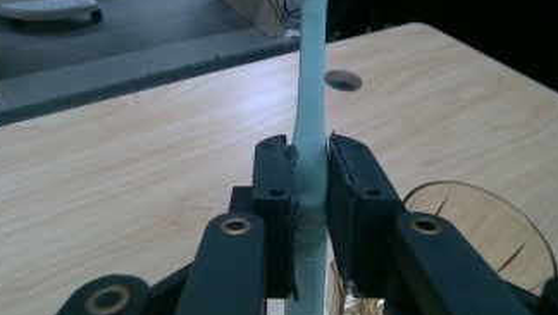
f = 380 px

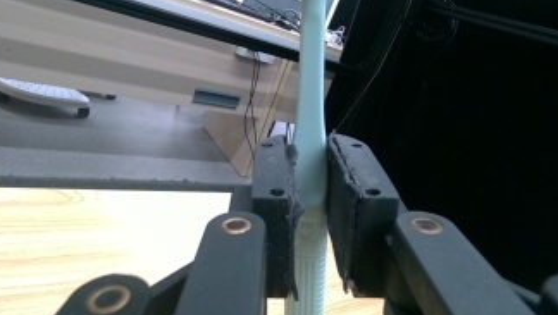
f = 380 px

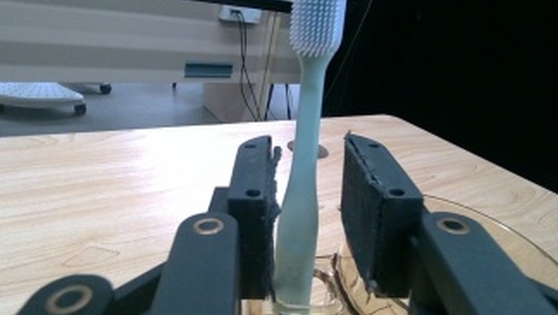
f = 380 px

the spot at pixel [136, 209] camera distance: 276 mm.
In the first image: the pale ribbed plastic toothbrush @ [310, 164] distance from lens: 104 mm.
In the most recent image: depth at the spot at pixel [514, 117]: 1107 mm.
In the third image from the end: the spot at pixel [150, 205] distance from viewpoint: 305 mm.
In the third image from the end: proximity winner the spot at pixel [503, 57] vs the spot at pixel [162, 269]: The spot at pixel [162, 269].
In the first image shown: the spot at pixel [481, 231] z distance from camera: 227 mm.
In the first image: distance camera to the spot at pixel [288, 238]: 81 mm.
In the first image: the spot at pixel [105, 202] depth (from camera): 303 mm.
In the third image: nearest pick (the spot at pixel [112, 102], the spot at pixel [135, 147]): The spot at pixel [135, 147].
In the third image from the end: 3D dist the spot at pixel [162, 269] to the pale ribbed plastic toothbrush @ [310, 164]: 202 mm.
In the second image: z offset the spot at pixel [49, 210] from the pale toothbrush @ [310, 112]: 238 mm.
